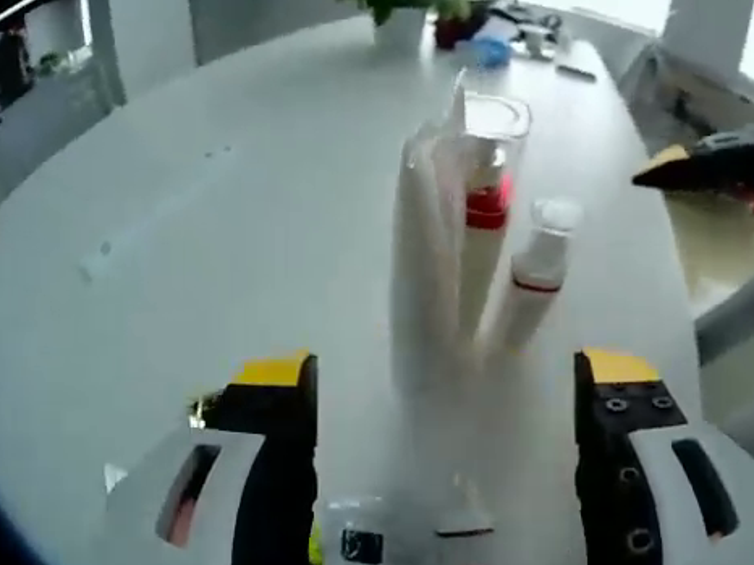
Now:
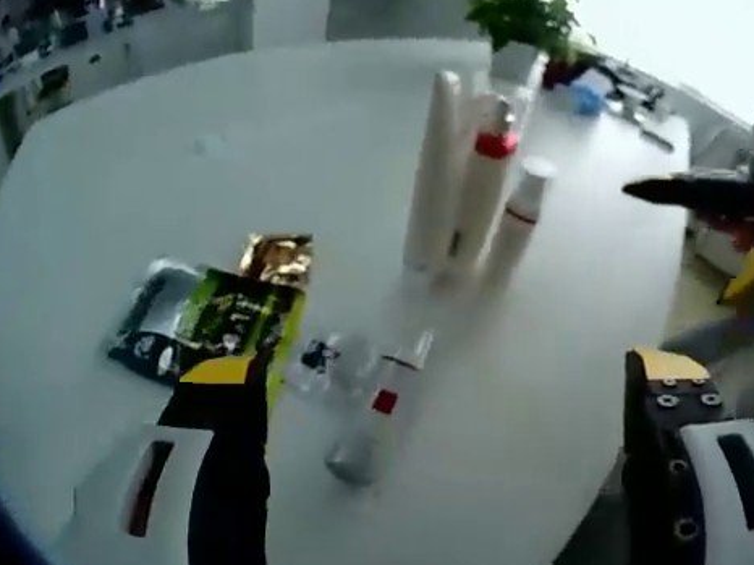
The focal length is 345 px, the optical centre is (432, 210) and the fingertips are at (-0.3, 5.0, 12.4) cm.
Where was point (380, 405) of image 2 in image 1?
out of view
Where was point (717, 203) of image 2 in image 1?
[734, 171]
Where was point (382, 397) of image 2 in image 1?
out of view
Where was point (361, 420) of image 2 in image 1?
out of view
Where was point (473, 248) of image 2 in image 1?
[472, 323]
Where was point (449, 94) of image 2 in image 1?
[423, 178]
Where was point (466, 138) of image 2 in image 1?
[452, 213]
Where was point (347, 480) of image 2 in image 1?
out of view
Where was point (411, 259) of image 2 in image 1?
[407, 384]
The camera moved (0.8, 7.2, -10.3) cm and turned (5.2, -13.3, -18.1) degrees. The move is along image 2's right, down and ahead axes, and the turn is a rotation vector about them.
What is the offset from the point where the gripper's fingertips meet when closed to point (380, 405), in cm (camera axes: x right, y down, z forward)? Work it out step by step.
Same point in image 1: out of view, so can't triangulate
Estimated depth ~ 17.3 cm
Right of the camera ~ -3.0 cm
Down from the camera ~ 11.2 cm
From the fingertips = (right, down, depth) - fingertips = (-3.0, 11.2, 17.3) - (-0.3, 5.0, 12.4) = (-2.7, 6.2, 4.9) cm
If I closed now, would that point be between the fingertips? no
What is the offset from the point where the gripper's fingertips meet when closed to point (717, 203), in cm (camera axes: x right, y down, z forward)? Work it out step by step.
Same point in image 1: (734, 171)
Lens distortion: too large to triangulate
Estimated depth ~ 21.5 cm
Right of the camera ~ 23.9 cm
Down from the camera ~ -0.6 cm
From the fingertips = (right, down, depth) - fingertips = (23.9, -0.6, 21.5) - (-0.3, 5.0, 12.4) = (24.2, -5.6, 9.1) cm
If I closed now, would that point be between the fingertips? no
